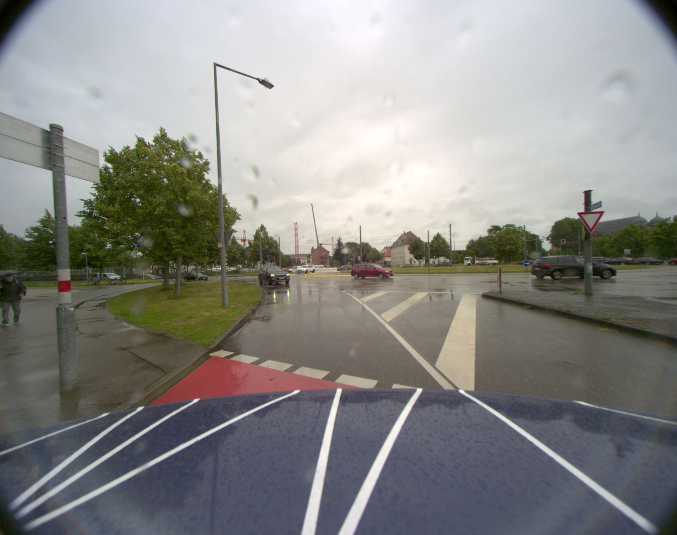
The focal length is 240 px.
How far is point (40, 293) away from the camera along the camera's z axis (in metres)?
2.80

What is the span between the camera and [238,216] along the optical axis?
47.9 ft

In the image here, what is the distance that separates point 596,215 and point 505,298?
393 cm

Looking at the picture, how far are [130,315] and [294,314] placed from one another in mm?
6487

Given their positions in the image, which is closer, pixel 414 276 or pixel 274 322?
pixel 274 322

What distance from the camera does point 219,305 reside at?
10.8 meters

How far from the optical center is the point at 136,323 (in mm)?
7917

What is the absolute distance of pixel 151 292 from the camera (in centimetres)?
1972

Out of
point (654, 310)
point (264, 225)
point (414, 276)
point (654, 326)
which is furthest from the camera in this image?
point (264, 225)

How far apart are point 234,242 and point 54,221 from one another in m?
36.7

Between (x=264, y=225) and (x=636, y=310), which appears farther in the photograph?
(x=264, y=225)

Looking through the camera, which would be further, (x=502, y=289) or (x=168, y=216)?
(x=168, y=216)

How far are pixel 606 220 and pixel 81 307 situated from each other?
73.9 ft

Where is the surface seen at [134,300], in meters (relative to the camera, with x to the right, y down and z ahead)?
(-12.47, 1.83, 14.46)

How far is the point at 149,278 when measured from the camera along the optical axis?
130ft

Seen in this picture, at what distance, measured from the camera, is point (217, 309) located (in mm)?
9741

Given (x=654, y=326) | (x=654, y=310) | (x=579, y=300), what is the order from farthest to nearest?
(x=579, y=300)
(x=654, y=310)
(x=654, y=326)

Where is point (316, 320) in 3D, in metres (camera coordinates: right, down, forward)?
(-0.72, 1.56, 7.45)

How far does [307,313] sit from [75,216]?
763 inches

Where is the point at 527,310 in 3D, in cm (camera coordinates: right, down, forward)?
(554, 118, 700)

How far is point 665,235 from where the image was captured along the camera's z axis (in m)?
45.7

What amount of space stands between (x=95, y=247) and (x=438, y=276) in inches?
2114

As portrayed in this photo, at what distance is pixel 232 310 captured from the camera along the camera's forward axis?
895 centimetres
